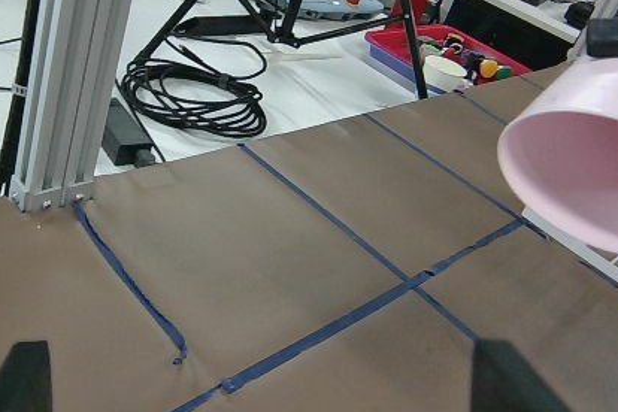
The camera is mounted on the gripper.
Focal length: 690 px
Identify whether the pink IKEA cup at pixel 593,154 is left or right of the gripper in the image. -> right
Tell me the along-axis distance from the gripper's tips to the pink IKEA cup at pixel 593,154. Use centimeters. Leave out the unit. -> 18.7
